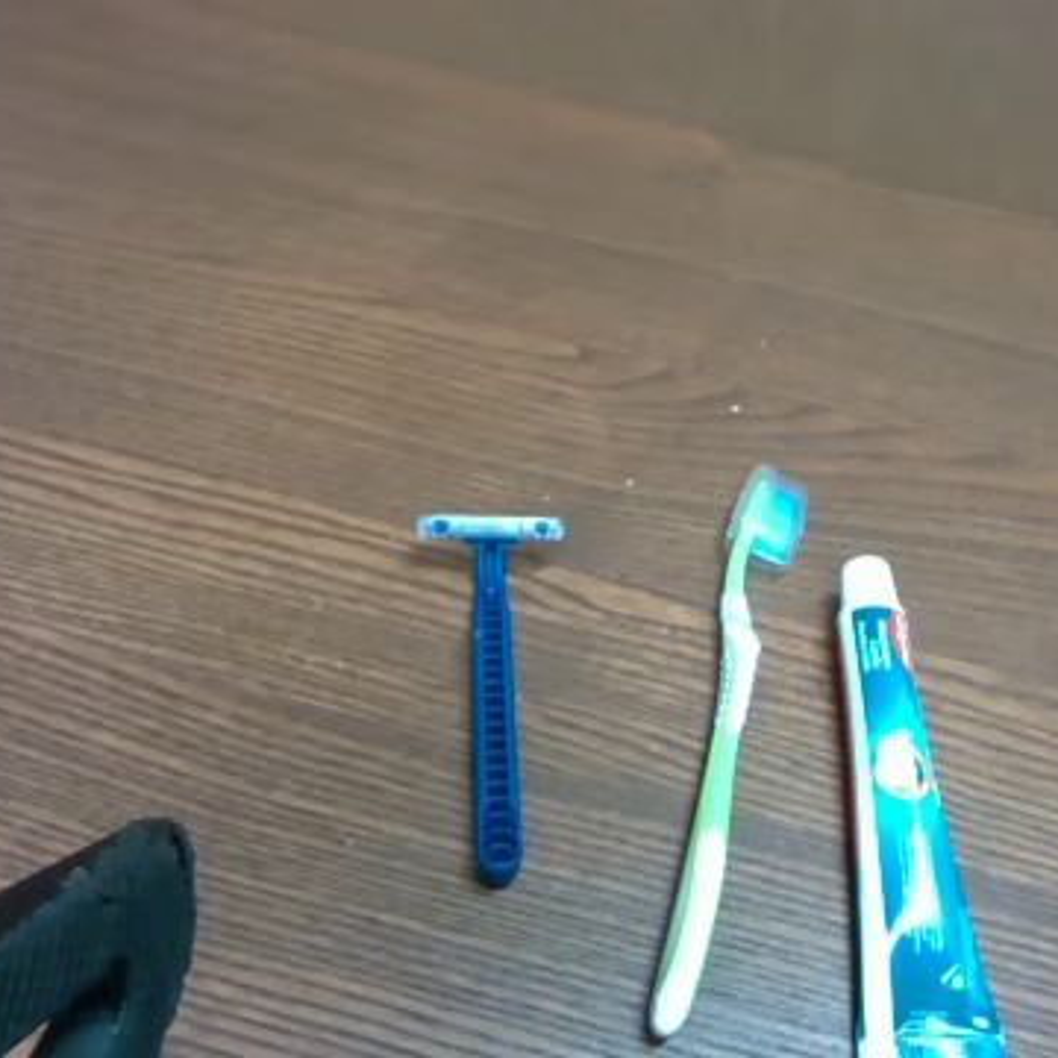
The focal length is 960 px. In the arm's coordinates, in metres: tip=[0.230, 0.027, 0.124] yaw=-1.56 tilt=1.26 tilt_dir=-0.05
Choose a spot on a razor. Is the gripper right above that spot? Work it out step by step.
Razor: pixel (495, 533)
Spot straight below the gripper: below the picture
Offset right in the picture ≈ -0.030 m
Offset up in the picture ≈ 0.164 m
Picture right, in the arm's axes = (cos(yaw), sin(yaw)) = (cos(-1.56), sin(-1.56)) = (0.011, -1.000)
Picture up, in the arm's axes = (-sin(yaw), cos(yaw)) = (1.000, 0.011)
Move = offset right * picture right + offset up * picture up = -0.030 * (0.011, -1.000) + 0.164 * (1.000, 0.011) = (0.164, 0.032) m
Goal = tip + move = (0.230, 0.027) + (0.164, 0.032) = (0.394, 0.059) m
Length of the move = sqrt(0.164^2 + 0.032^2) = 0.167 m
Lined up (within 0.02 m)? 0.167 >= 0.02, so no
